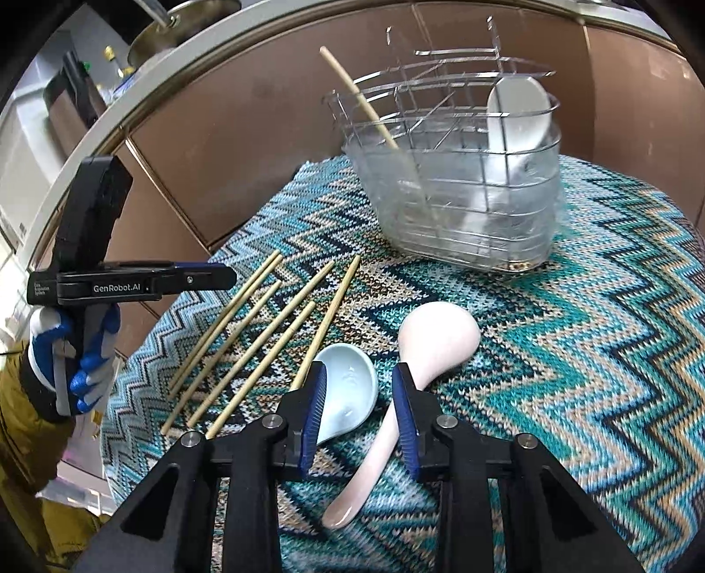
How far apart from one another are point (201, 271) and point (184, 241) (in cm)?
40.0

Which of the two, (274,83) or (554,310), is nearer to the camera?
(554,310)

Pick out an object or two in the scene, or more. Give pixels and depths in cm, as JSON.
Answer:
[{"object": "caddy", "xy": [457, 185], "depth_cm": 13.4}, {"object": "chopsticks", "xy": [264, 339], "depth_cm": 21.2}, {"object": "pink spoon", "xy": [422, 353], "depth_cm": 14.1}, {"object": "light blue spoon", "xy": [348, 396], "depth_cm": 14.6}]

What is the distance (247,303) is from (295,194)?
8.18 inches

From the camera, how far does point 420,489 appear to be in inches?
4.35

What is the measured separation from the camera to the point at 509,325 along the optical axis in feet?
0.49

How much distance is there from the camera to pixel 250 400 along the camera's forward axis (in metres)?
0.18

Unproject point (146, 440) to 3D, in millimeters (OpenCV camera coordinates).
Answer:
(-217, 143, 186)

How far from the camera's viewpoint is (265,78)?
0.32 metres

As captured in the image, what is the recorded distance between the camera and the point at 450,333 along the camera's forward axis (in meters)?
0.14

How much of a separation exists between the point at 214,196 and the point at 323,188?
0.24m

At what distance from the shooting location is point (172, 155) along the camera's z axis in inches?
13.93

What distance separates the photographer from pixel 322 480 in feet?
0.43

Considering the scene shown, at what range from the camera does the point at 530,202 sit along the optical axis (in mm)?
122

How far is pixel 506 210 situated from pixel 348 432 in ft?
0.51

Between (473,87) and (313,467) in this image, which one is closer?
(313,467)

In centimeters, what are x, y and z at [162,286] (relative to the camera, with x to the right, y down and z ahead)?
(-12.7, -0.9, 14.2)

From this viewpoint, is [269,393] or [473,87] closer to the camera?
[269,393]
